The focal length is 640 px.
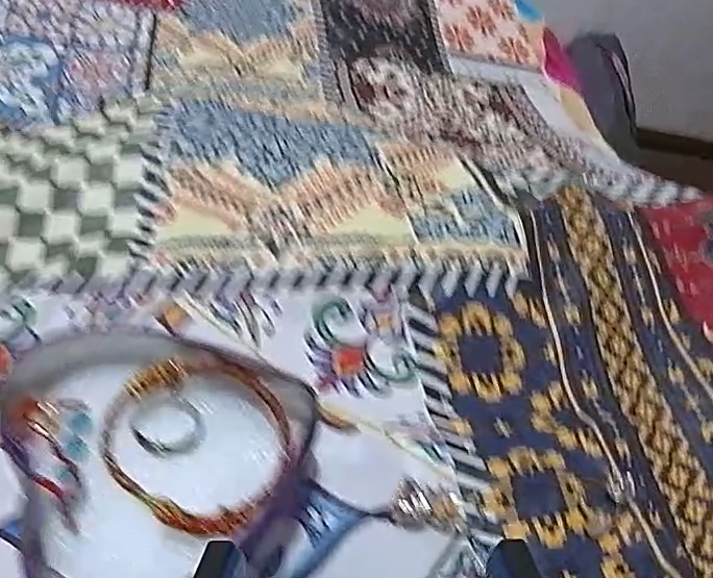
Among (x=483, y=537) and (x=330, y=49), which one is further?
(x=330, y=49)

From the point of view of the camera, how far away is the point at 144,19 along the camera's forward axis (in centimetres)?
60.5

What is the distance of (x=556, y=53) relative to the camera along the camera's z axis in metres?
0.80

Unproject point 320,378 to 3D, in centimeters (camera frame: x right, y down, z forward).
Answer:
(-1.4, 3.4, 24.4)

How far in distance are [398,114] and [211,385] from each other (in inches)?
17.88

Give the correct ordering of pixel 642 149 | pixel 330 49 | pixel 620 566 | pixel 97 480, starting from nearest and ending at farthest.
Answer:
pixel 97 480, pixel 620 566, pixel 330 49, pixel 642 149

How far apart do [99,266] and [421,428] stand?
14.8 cm

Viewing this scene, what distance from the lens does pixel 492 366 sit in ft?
0.87

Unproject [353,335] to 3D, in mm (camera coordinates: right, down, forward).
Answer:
(-1, 19, 260)

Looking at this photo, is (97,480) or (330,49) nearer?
(97,480)

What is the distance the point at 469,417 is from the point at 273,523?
4.00 inches

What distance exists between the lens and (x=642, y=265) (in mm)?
317

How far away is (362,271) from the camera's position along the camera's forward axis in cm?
27.1

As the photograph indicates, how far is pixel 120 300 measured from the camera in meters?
0.25

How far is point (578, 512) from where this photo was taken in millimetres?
213

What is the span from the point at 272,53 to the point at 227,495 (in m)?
0.53

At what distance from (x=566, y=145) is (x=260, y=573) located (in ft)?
1.83

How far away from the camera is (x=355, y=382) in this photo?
0.806 feet

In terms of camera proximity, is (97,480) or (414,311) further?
(414,311)

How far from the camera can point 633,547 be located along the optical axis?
203 mm

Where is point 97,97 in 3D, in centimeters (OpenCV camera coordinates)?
(-23.1, -18.1, 53.1)

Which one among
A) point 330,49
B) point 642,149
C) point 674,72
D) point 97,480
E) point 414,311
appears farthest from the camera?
point 642,149
